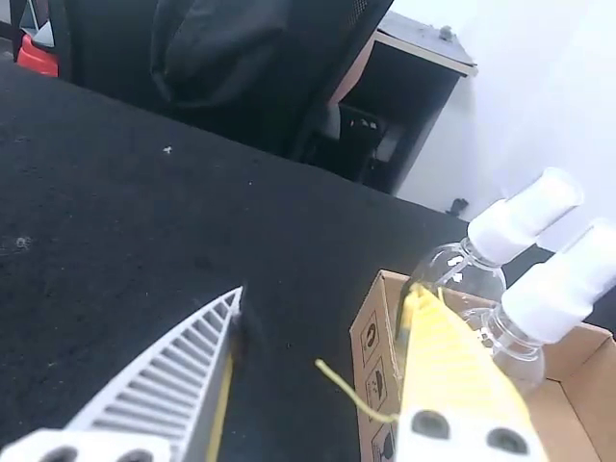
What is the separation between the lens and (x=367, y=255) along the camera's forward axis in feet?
1.197

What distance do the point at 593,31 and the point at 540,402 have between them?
1.456 meters

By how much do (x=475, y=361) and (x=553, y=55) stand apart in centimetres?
171.8

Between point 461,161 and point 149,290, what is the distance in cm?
177.7

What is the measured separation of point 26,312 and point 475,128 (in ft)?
6.003

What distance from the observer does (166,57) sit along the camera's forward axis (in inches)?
22.55

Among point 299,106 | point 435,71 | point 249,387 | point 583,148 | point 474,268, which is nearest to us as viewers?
point 474,268

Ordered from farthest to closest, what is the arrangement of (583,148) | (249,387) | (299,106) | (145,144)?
1. (583,148)
2. (299,106)
3. (145,144)
4. (249,387)

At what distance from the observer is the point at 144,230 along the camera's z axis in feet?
1.011

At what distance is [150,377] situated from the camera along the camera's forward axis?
8.9 centimetres

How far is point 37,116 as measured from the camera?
0.381 metres

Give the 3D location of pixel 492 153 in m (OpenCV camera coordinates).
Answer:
(0.749, -0.279, 1.692)

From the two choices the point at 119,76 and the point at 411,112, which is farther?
the point at 411,112

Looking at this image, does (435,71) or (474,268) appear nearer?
(474,268)

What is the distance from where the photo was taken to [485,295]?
7.60 inches

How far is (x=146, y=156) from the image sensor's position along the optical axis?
0.384 meters

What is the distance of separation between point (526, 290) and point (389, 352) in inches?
3.13

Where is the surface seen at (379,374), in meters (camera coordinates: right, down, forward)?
(0.042, 0.075, 0.222)

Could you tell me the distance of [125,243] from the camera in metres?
0.292

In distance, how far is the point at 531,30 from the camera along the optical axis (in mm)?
1640

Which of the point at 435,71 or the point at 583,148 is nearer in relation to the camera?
the point at 583,148

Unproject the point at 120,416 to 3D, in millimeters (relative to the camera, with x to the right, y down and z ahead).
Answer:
(-32, 34, 79)

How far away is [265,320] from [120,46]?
546 millimetres
